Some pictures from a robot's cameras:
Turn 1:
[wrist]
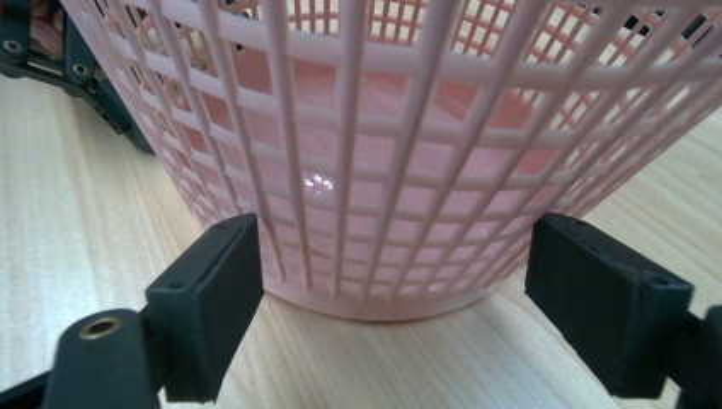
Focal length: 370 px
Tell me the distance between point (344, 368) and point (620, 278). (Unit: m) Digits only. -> 0.10
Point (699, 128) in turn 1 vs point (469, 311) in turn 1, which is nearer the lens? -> point (469, 311) in turn 1
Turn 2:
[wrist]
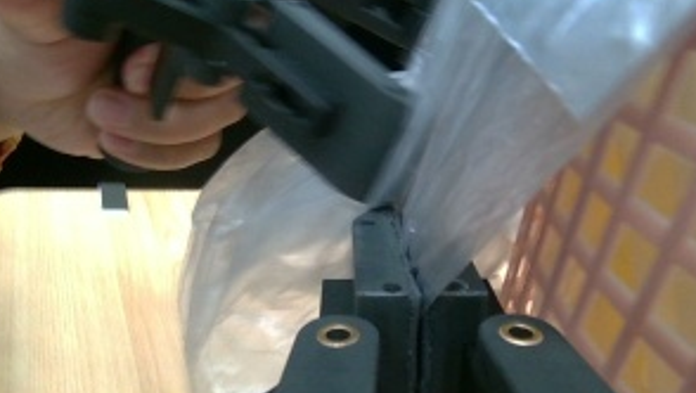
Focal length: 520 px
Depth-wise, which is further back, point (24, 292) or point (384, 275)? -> point (24, 292)
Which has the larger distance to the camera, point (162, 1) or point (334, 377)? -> point (162, 1)
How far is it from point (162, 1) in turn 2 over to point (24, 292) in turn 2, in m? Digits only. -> 0.27
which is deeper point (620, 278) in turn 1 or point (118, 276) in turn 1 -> point (118, 276) in turn 1
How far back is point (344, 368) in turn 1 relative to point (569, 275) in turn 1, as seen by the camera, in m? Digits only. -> 0.06
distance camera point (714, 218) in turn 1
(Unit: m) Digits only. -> 0.21
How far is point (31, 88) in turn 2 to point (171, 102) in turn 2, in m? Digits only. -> 0.05
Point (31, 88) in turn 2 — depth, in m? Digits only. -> 0.17
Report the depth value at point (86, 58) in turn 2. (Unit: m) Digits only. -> 0.16
